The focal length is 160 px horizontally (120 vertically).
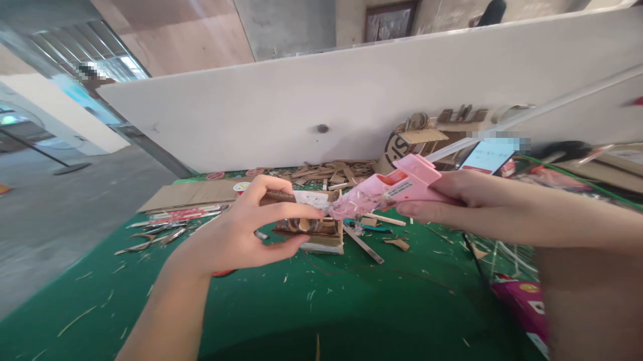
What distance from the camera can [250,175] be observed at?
2.027ft

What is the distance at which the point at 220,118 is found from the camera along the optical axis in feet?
1.481

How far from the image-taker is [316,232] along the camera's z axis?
168 mm

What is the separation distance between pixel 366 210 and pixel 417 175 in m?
0.056

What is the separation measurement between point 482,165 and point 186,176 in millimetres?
1043

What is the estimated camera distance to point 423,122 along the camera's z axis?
1.083ft

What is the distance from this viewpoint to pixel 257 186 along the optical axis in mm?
148

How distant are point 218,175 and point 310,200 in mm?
604

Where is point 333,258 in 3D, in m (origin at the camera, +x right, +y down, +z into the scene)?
(0.039, 0.211, 0.318)

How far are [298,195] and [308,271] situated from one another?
0.227 meters

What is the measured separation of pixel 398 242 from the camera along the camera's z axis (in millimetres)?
326

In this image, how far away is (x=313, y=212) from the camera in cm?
14.1

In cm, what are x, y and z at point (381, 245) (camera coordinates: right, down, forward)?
(13.9, 18.0, 32.8)

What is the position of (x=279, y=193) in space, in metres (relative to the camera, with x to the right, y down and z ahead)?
(-0.034, 0.018, 0.154)

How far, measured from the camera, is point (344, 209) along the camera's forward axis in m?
0.145

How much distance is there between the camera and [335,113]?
43.6 centimetres
